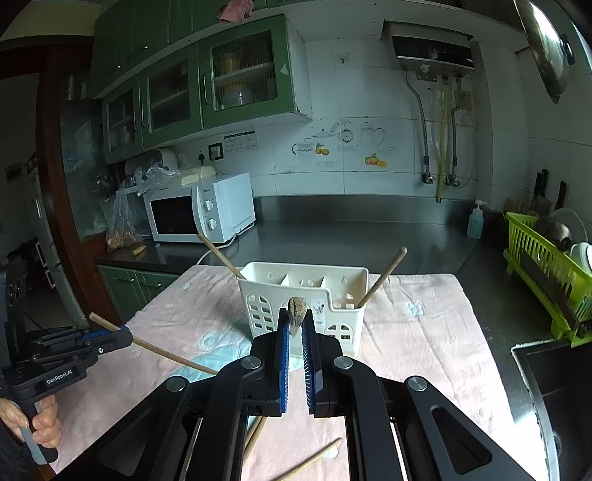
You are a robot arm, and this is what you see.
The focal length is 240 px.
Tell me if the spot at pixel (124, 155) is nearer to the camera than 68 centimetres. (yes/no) no
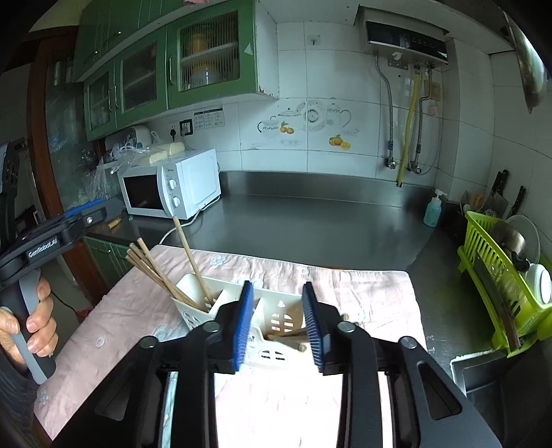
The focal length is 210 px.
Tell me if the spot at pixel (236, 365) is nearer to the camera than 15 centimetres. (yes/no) yes
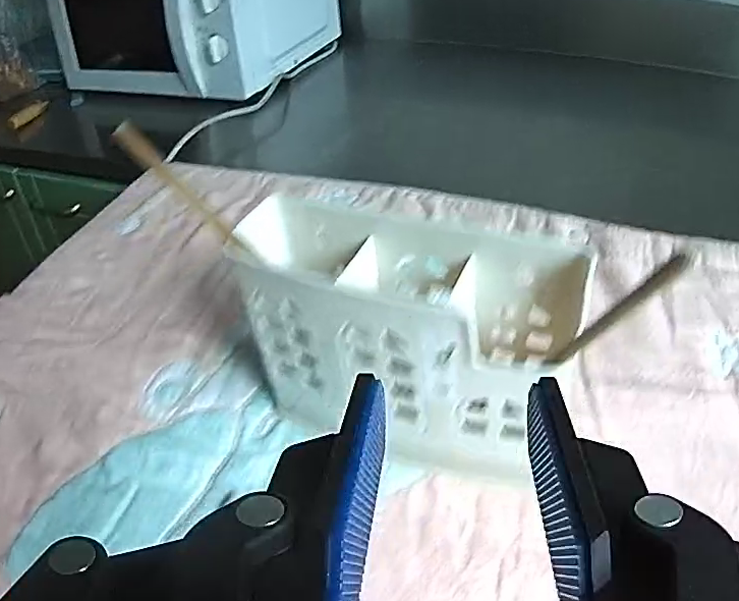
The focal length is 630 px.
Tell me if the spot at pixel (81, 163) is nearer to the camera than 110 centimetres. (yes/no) yes
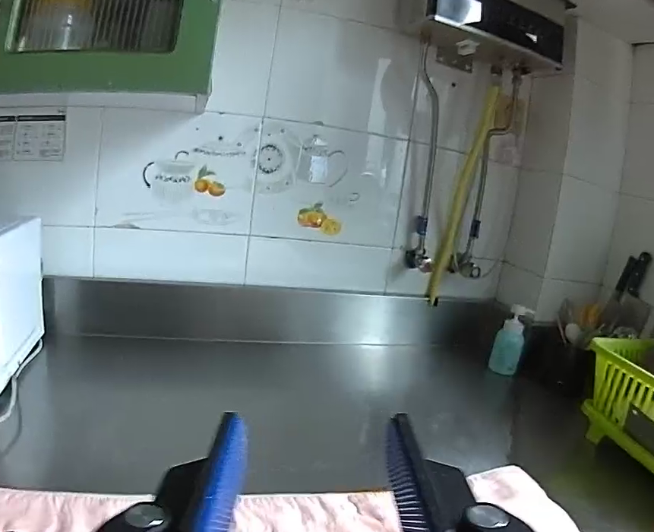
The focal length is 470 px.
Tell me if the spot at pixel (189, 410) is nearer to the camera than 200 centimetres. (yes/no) yes
